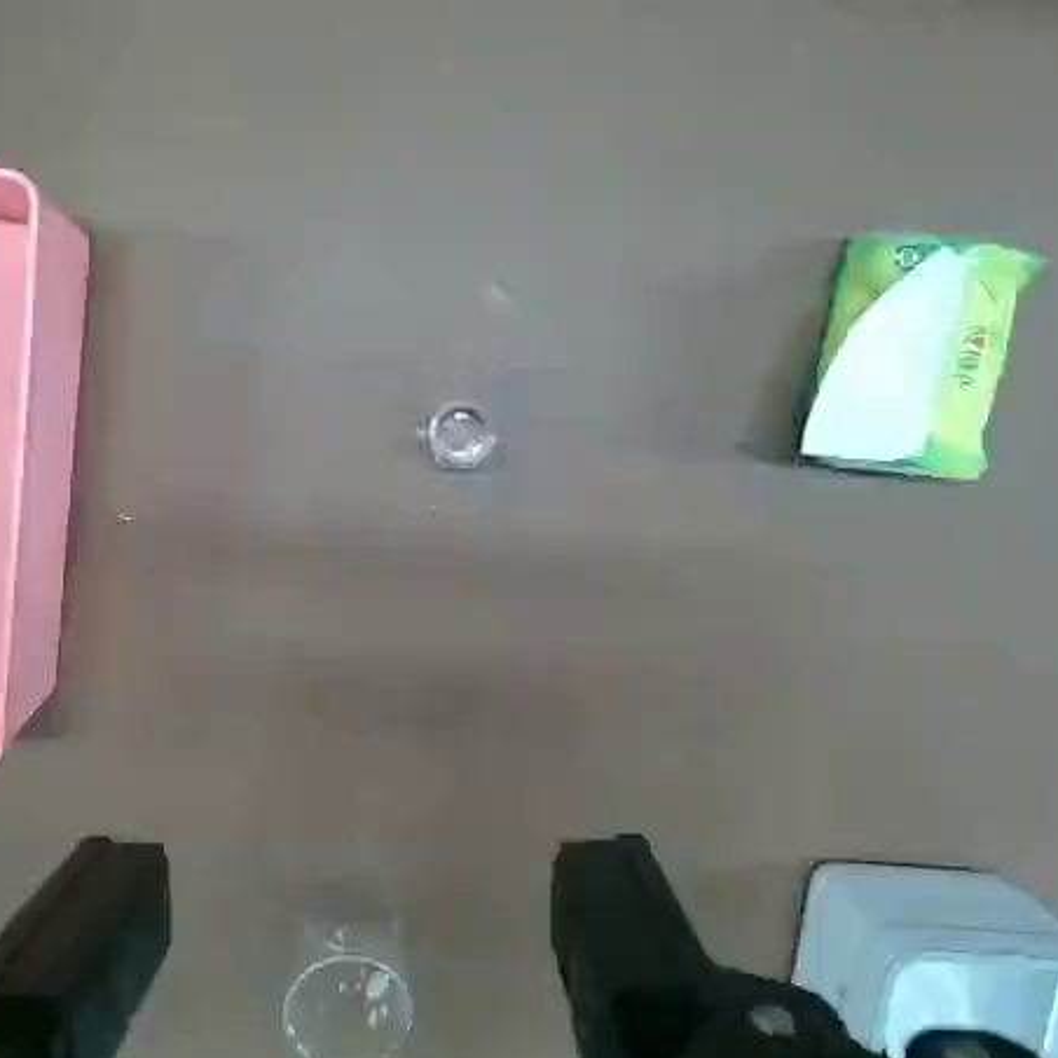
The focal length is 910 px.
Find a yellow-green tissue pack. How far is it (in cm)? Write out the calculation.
Pixel: (923, 303)
Opposite edges: (896, 471), (946, 240)
Span in the image = sqrt((946 - 896)^2 + (471 - 240)^2) = 236 px
Actual span ≈ 12.9 cm
Depth = focal length * actual span / span in the image = 910 * 12.9 / 236 = 49.7 cm
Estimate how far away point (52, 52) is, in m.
0.535
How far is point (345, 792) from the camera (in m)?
0.616
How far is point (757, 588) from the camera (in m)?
0.593
